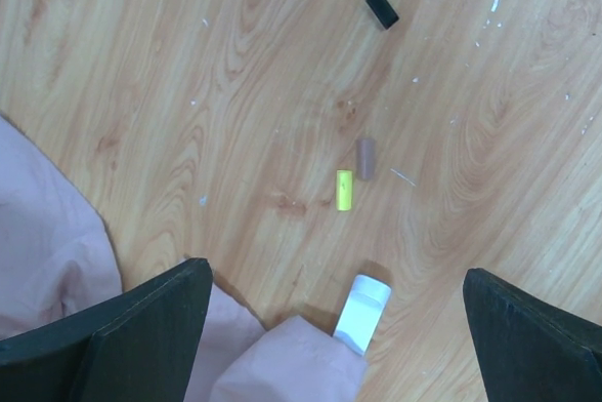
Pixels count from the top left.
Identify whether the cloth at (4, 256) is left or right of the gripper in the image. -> That's left.
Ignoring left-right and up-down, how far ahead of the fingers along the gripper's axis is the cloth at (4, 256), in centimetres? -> Roughly 16.4cm.
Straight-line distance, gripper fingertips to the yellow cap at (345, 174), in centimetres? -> I estimate 19.7cm.
